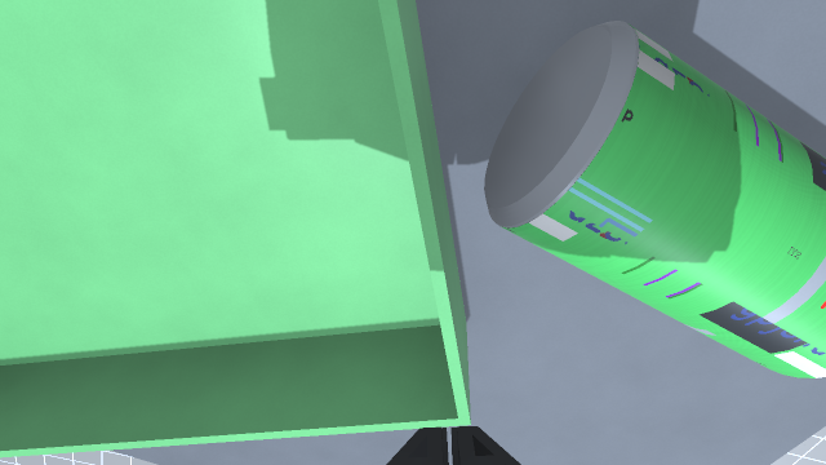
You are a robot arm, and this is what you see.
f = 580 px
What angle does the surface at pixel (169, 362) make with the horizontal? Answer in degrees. 90
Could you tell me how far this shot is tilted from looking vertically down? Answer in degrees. 34
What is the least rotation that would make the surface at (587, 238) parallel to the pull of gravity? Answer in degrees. 67
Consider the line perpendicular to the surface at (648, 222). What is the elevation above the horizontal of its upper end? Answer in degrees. 88
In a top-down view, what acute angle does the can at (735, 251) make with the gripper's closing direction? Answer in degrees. 33
